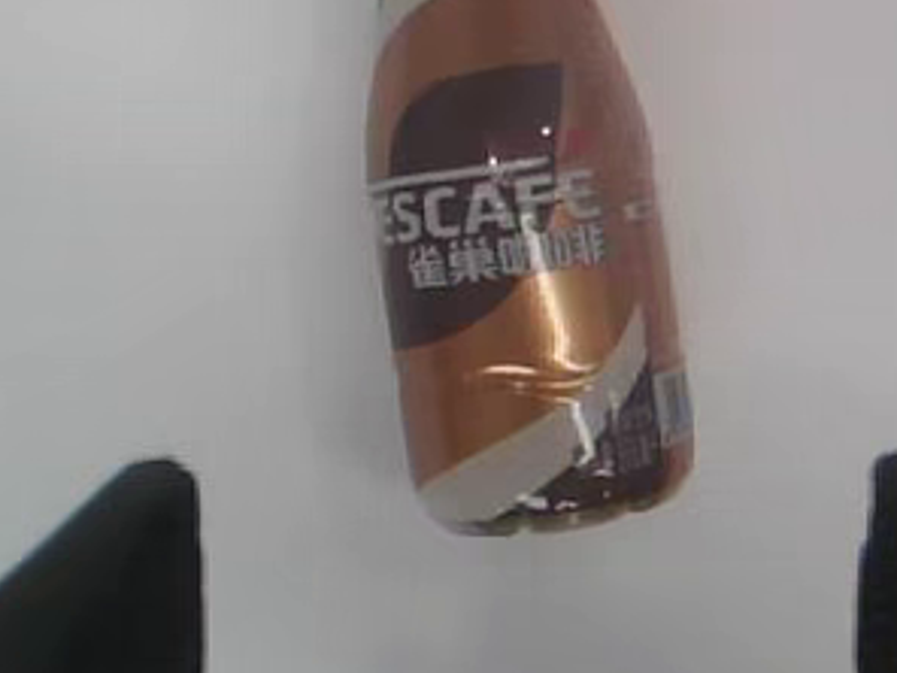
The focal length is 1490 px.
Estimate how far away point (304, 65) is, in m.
0.33
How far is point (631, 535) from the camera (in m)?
0.33
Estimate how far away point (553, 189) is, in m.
0.27
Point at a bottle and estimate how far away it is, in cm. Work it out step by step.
Location: (510, 162)
Opposite edges: (371, 120), (628, 82)
Apparent size = √((628 − 371)² + (120 − 82)²) = 260 px
Physical size ≈ 5.1 cm
Depth = focal length × physical size ÷ apparent size = 1490 × 5.1 ÷ 260 = 29.2 cm
